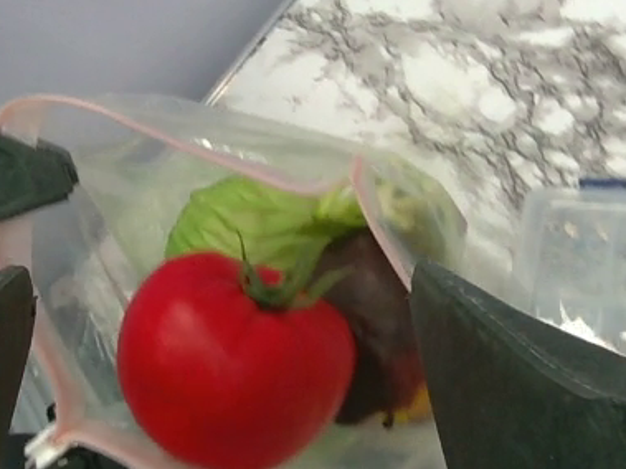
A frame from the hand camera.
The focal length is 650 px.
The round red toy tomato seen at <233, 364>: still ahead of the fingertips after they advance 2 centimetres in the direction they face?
No
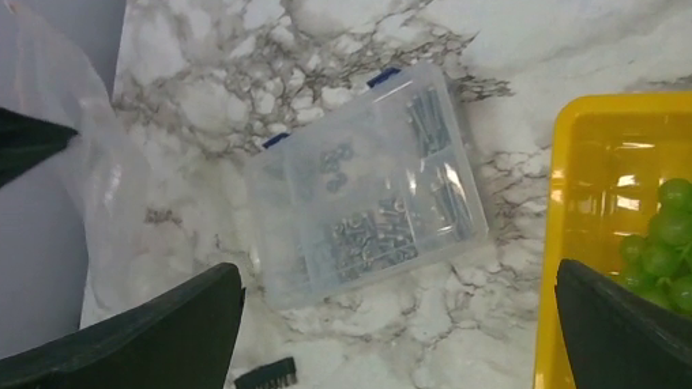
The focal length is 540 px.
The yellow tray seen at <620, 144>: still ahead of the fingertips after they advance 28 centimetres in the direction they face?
No
